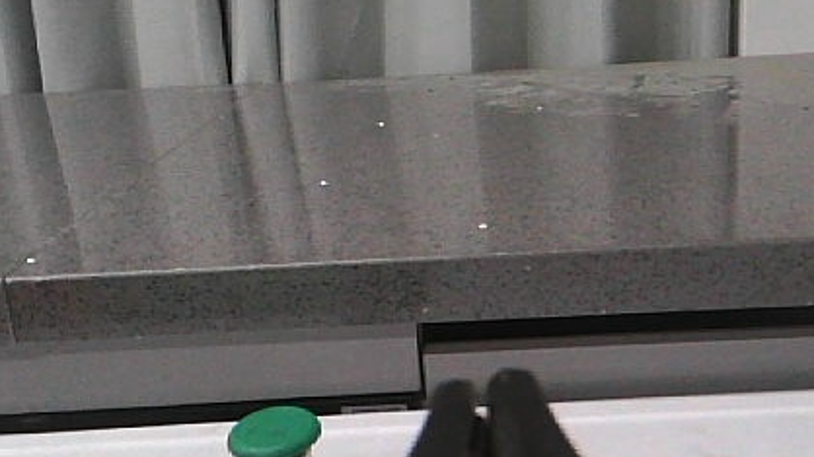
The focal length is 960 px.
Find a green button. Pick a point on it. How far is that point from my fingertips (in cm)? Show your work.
Where the fingertips would meet: at (499, 450), depth ≈ 11.7 cm
Green button: at (275, 434), depth ≈ 40.2 cm
Ahead = object depth − fingertip depth = 40.2 − 11.7 = 28.5 cm
Right of the fingertips ≈ -8.6 cm
Down from the fingertips ≈ 7.1 cm
Total distance = √(ahead² + right² + down²) = √(28.5² + (-8.6)² + 7.1²) = 30.6 cm
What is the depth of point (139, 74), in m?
1.15
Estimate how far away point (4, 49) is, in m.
1.12
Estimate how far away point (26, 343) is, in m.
0.54
